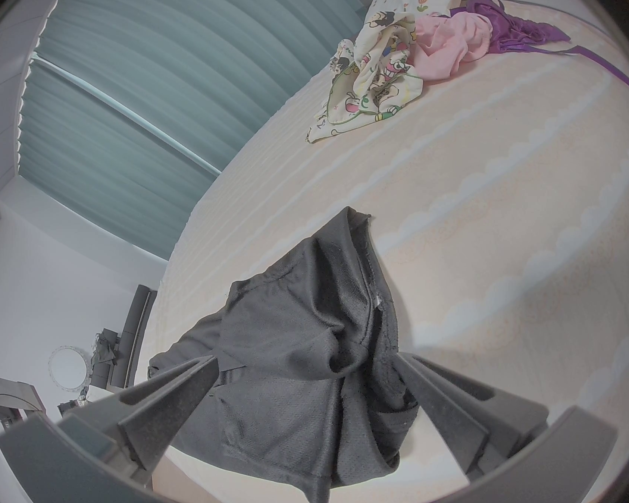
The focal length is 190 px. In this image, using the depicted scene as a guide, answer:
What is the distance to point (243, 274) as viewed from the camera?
0.282m

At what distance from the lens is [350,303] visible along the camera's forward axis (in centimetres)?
13.0

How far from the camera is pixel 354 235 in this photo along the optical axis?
16.1 centimetres

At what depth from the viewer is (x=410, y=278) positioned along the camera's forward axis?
128 mm

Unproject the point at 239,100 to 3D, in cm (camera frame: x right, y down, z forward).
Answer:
(-51.4, -109.2, 112.3)

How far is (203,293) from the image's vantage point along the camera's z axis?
366 millimetres

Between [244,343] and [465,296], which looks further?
[244,343]

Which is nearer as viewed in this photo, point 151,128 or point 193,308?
point 193,308

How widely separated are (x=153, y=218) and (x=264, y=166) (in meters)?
1.992

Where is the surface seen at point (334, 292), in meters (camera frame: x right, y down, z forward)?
(0.015, 0.030, 0.139)

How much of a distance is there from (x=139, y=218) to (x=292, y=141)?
217.8 cm

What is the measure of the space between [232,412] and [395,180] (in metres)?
0.279

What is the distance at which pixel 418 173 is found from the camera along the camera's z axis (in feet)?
0.530

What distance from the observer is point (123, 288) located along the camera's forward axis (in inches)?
63.07

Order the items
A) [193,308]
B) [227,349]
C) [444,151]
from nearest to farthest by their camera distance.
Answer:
[444,151], [227,349], [193,308]

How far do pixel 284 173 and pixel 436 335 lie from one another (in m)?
0.358

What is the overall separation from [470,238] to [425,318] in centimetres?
6.2

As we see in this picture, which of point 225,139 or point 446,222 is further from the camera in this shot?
point 225,139

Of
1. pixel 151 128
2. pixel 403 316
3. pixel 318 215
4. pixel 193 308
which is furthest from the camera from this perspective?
pixel 151 128

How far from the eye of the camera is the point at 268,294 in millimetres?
194

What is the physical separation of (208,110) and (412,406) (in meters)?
1.738

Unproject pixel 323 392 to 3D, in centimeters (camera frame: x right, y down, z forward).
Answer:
(0.7, 9.4, 11.1)

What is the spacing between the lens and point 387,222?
0.530ft
